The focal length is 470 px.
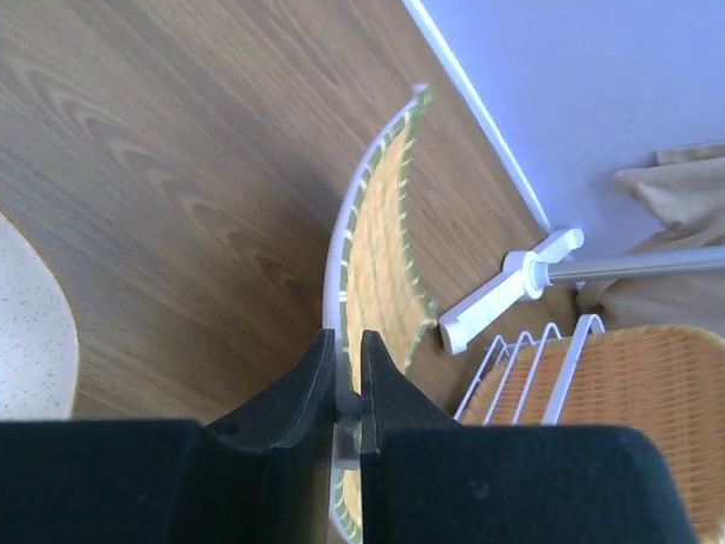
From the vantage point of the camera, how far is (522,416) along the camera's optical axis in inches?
14.02

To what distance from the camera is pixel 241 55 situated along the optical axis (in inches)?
12.12

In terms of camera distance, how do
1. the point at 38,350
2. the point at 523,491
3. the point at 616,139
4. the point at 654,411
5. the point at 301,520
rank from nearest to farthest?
the point at 523,491 < the point at 301,520 < the point at 38,350 < the point at 654,411 < the point at 616,139

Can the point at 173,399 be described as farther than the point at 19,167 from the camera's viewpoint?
Yes

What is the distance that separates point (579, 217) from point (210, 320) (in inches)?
21.69

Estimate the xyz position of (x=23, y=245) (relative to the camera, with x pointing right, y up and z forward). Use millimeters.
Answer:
(-137, 11, 189)

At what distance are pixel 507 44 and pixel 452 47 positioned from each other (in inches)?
2.27

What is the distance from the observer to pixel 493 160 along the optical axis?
552mm

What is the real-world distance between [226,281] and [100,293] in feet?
0.228

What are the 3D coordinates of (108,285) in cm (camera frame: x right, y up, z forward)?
(-12.7, -0.7, 23.4)

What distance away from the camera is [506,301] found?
485 mm

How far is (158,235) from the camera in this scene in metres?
0.255

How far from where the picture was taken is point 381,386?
0.095 meters

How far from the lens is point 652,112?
0.494 m

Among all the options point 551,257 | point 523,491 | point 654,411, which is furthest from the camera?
point 551,257

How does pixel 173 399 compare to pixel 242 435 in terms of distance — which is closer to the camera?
pixel 242 435

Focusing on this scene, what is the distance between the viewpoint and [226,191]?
288mm

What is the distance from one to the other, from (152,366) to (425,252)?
0.853 feet

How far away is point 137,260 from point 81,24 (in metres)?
0.122

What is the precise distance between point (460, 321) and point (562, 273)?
160 mm

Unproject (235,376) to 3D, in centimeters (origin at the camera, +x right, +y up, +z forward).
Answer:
(-7.6, -6.2, 27.7)

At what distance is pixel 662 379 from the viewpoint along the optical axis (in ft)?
1.035
